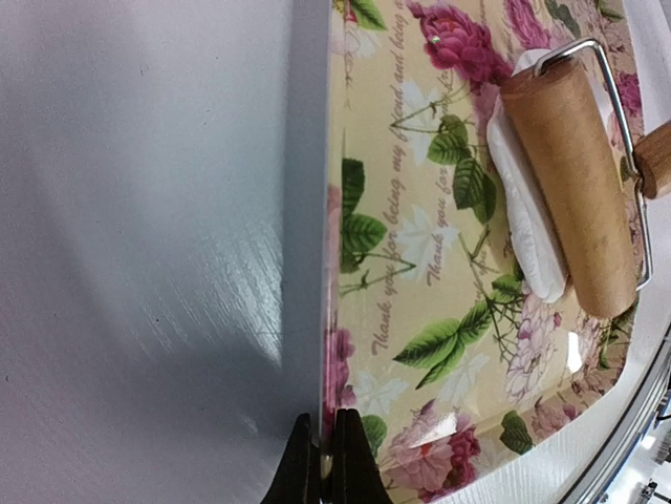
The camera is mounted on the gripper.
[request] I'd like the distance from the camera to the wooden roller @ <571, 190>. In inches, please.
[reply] About 3.8 inches.
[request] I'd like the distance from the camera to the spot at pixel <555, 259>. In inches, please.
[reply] About 4.8 inches.
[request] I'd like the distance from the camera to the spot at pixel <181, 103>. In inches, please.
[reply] About 2.9 inches.
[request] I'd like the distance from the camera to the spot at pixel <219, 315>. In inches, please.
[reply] About 3.2 inches.
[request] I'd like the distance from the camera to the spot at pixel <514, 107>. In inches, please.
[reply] About 3.8 inches.
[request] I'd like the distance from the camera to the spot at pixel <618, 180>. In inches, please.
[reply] About 3.7 inches.
